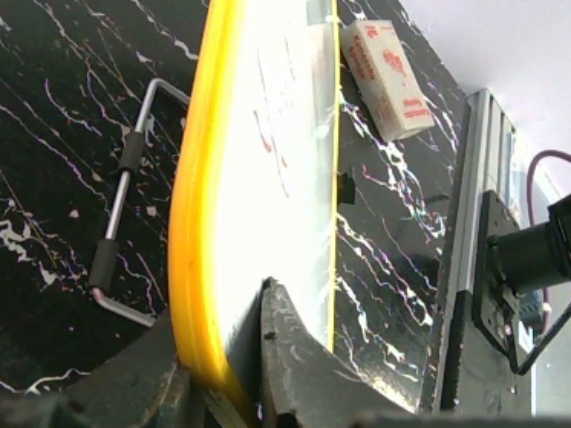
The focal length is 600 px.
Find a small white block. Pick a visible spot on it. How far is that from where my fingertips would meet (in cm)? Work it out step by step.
Where the fingertips would meet: pixel (227, 300), depth ≈ 14.9 cm
Small white block: pixel (389, 77), depth ≈ 55.1 cm
Ahead = object depth - fingertip depth = 55.1 - 14.9 = 40.2 cm
Right of the fingertips ≈ 14.5 cm
Down from the fingertips ≈ -15.4 cm
Total distance = sqrt(ahead^2 + right^2 + down^2) = sqrt(40.2^2 + 14.5^2 + (-15.4)^2) = 45.4 cm
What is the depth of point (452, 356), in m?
0.491
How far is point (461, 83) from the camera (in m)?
0.832
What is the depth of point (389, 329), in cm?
45.4
